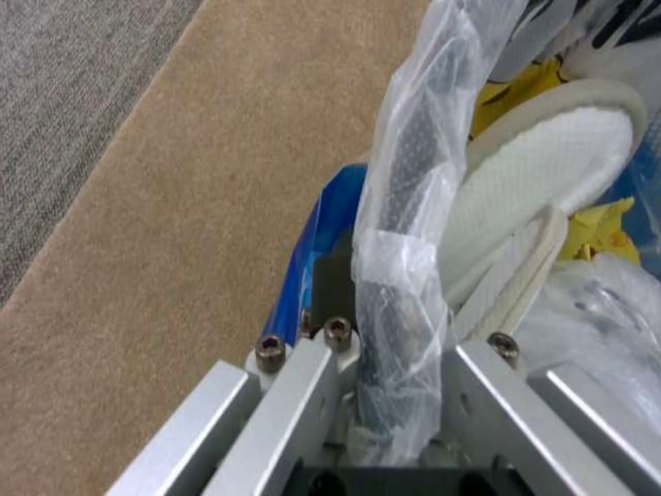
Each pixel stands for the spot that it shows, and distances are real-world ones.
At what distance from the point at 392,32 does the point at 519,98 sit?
500 millimetres

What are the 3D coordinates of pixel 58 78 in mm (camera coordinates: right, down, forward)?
(-355, -169, 435)

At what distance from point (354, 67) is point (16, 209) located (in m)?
0.469

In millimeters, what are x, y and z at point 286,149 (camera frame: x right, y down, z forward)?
(-62, -107, 474)

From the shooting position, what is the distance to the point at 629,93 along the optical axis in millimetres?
148

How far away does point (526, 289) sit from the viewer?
14.8cm

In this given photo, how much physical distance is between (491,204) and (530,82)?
0.043 meters

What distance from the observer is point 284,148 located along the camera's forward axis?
0.473 meters

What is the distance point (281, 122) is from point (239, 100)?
6.3 cm

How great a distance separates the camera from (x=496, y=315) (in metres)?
0.147

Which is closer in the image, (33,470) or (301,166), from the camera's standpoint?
(33,470)

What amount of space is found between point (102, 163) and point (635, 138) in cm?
49.4

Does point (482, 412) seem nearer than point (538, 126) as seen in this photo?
Yes

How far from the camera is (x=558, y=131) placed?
0.488ft

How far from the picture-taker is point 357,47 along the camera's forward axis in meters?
0.562

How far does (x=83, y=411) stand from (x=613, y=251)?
44.6 centimetres

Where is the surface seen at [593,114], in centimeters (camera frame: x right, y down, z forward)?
(11.6, -4.6, 14.8)

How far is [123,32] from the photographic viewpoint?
0.477 metres

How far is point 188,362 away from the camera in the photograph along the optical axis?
0.367m

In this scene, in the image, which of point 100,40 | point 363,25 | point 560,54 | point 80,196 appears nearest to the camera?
point 560,54

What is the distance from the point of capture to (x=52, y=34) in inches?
17.74

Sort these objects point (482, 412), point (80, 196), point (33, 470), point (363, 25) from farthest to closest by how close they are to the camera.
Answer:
point (363, 25), point (80, 196), point (33, 470), point (482, 412)

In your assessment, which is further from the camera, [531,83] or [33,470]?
[33,470]
